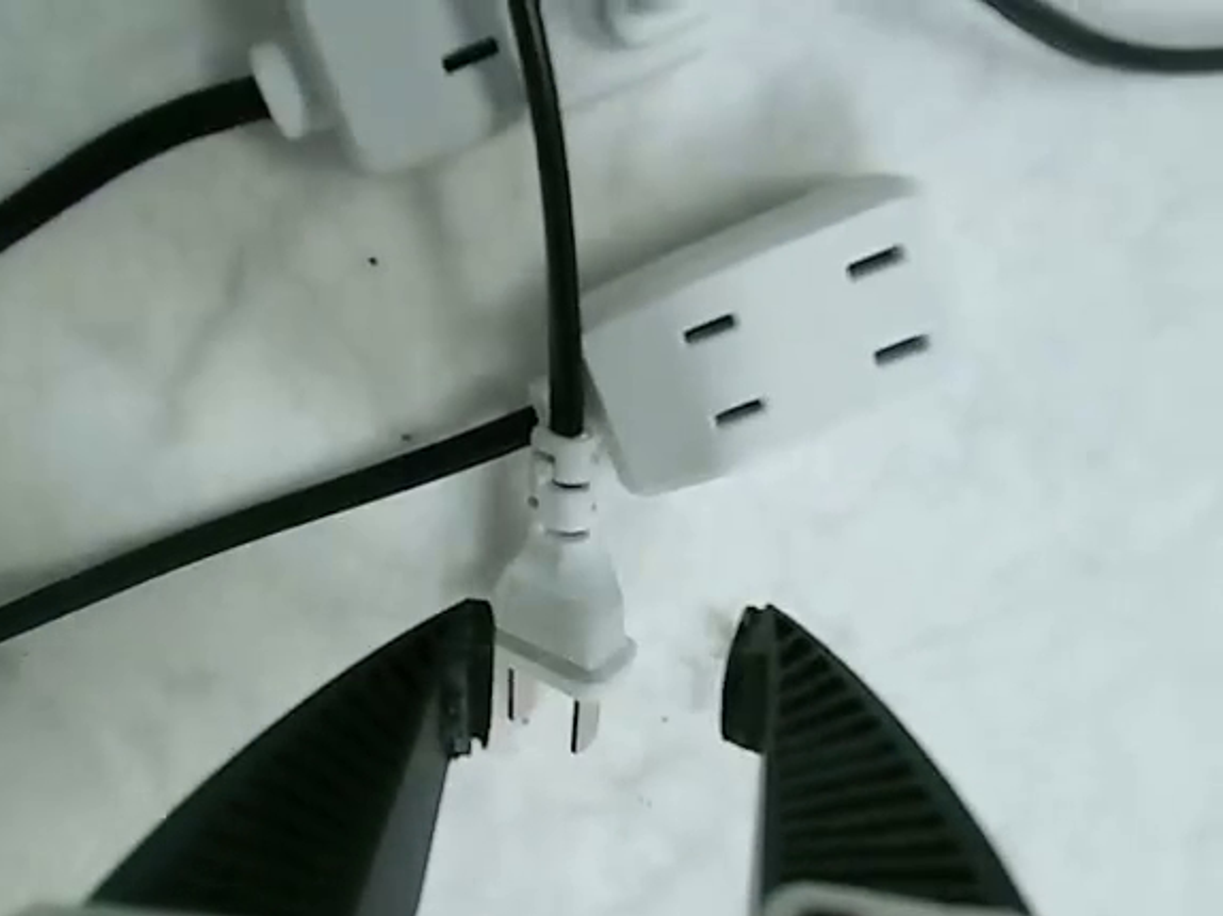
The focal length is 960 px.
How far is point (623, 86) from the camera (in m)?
0.134
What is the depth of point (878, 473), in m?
0.156
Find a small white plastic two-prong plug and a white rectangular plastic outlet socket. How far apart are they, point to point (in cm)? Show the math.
Small white plastic two-prong plug: at (557, 597), depth ≈ 14.0 cm
White rectangular plastic outlet socket: at (776, 329), depth ≈ 12.9 cm
Gap across the image ≈ 4.7 cm
Depth gap = 14.0 - 12.9 = 1.1 cm
Distance = √(gap across the image² + depth gap²) = √(4.7² + 1.1²) = 4.8 cm
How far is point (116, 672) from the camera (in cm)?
16.1
